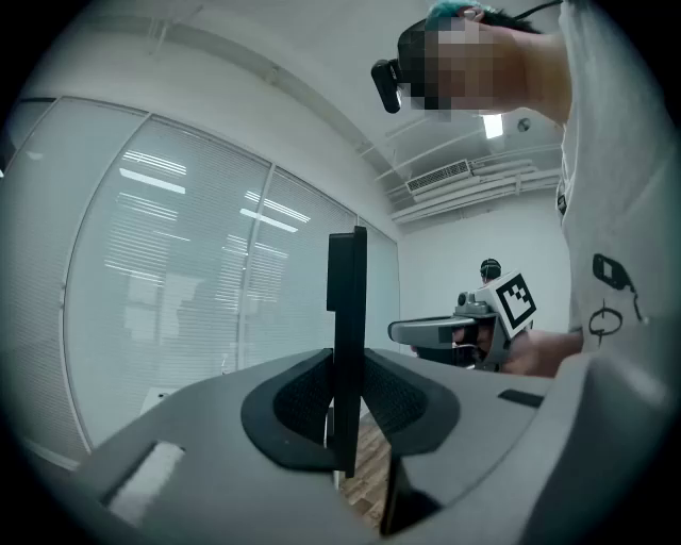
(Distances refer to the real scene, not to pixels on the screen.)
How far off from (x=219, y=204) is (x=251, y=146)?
61.0 cm

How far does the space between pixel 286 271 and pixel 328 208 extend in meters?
0.833

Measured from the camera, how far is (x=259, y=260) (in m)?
1.021

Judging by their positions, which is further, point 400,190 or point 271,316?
point 400,190

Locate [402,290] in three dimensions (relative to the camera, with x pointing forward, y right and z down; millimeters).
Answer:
(2517, 997, 301)

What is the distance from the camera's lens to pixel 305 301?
124.3cm

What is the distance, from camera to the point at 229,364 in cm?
77.1

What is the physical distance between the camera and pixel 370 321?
5.908 feet

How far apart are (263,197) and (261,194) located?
0.036m

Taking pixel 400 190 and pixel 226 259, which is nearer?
pixel 226 259

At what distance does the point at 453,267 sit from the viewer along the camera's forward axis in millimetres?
2167

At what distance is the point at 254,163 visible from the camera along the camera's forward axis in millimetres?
1042

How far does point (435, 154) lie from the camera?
1.992 meters

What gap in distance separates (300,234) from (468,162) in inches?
104.39

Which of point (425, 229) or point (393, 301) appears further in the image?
point (425, 229)

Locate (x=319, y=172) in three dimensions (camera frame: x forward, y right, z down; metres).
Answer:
(1.541, -0.233, -1.051)

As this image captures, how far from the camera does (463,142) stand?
1643 mm

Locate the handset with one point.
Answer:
(347, 308)
